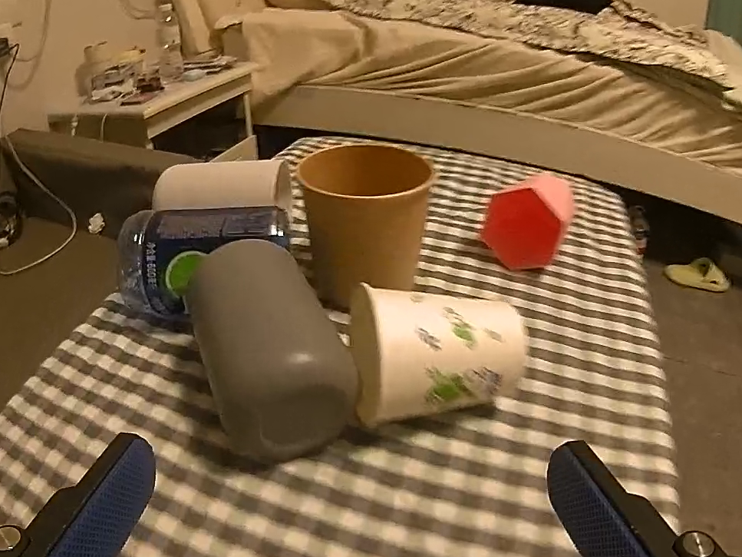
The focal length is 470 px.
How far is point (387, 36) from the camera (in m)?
1.157
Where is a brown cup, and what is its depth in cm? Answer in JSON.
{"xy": [364, 220], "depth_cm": 26.7}
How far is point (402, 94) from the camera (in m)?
1.194
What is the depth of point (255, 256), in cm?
24.6
